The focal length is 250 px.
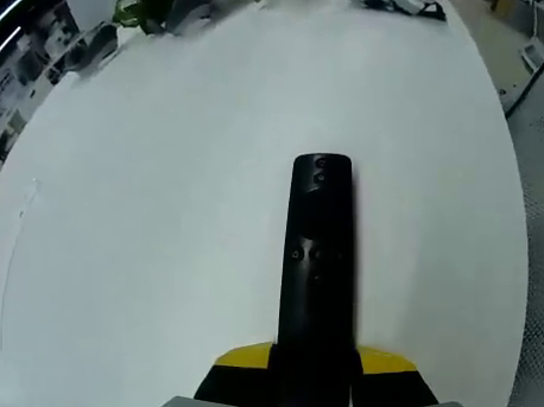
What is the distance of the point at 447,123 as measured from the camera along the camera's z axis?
0.552 feet

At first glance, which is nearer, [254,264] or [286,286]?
[286,286]

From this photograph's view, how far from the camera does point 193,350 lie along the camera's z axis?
0.13m

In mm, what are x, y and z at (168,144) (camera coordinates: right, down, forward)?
(-96, -54, 210)

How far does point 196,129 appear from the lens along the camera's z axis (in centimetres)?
21.1

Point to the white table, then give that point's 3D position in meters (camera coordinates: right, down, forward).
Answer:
(162,212), at (-0.083, 0.006, 0.176)

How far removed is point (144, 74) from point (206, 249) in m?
0.31

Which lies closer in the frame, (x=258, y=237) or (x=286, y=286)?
(x=286, y=286)

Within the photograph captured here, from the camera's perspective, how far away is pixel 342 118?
187 millimetres

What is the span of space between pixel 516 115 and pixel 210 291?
310 millimetres

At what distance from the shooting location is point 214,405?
0.05 metres

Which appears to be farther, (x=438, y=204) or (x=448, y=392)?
(x=438, y=204)

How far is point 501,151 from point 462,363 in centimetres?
17.7

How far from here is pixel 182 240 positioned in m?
0.16

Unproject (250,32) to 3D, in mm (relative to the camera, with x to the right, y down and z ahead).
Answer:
(-43, -247, 302)

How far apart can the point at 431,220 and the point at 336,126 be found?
9.9cm

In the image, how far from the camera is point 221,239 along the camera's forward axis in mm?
156

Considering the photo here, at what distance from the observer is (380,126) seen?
0.18 m

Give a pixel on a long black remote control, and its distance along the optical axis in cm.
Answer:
(317, 272), 11.1 cm
